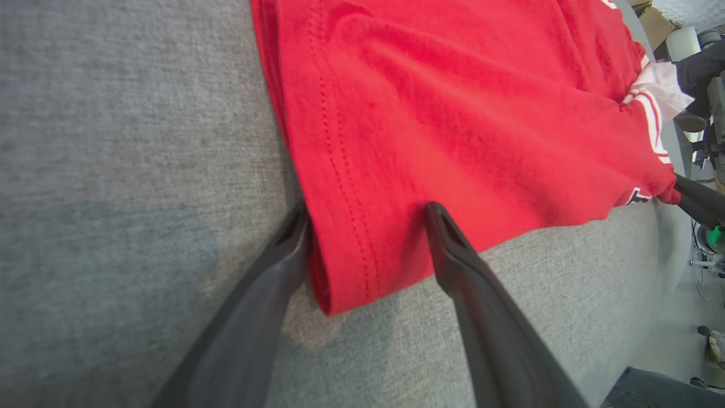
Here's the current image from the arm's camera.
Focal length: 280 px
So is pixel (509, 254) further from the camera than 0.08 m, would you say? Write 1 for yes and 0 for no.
1
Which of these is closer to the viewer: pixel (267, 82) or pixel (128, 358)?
pixel (128, 358)
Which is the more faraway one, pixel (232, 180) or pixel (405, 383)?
pixel (405, 383)
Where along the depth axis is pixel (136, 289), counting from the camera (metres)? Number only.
0.070
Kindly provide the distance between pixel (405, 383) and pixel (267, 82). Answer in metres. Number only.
0.126
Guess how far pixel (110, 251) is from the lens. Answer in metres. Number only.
0.067
